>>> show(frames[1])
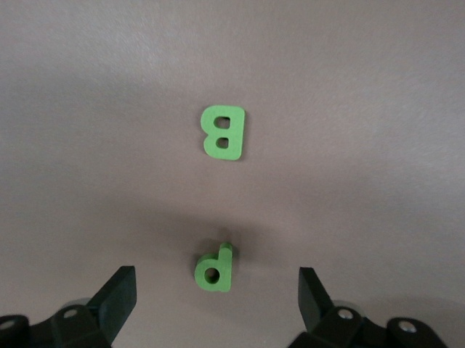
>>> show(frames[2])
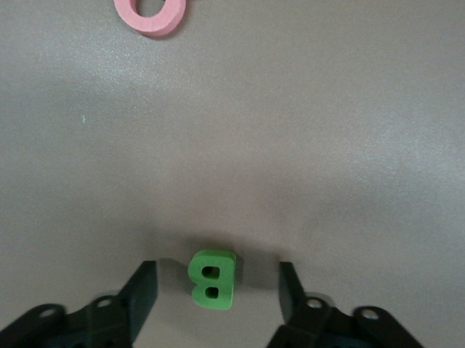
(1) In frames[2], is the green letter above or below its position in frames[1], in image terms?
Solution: below
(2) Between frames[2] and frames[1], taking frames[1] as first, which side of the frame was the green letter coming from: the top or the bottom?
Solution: the top
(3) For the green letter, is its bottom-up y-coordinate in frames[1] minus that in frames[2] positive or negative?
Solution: positive
